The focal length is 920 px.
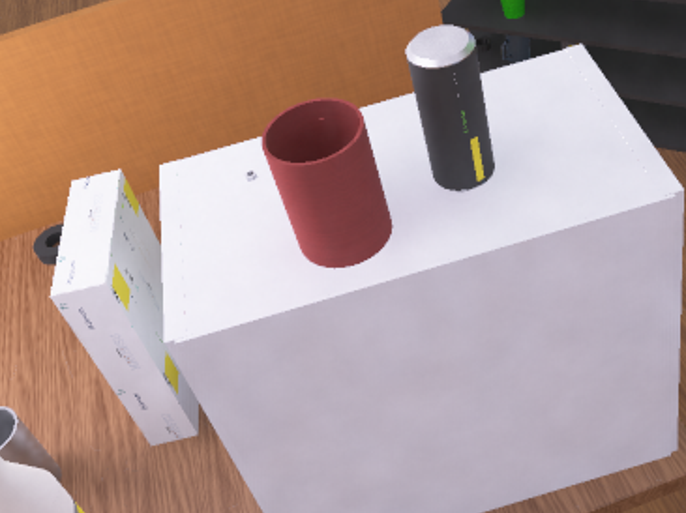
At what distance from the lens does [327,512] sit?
922mm

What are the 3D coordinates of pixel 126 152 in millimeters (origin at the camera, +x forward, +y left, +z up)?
(1568, 362, 175)

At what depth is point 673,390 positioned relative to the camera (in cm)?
89.2

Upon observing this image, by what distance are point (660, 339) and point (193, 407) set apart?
57.4 cm

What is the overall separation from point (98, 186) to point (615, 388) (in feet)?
1.97

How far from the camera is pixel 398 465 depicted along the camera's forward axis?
88.8 cm

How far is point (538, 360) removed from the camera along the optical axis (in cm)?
81.6

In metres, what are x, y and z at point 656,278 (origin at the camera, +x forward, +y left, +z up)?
(0.767, -0.265, -0.018)

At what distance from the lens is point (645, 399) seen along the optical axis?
2.914ft

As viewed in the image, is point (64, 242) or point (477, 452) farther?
point (64, 242)

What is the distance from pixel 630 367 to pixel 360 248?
30.2cm

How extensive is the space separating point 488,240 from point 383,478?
29.8 cm

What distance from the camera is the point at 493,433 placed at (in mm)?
881

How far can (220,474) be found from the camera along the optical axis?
1088 millimetres

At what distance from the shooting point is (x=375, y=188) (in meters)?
0.71
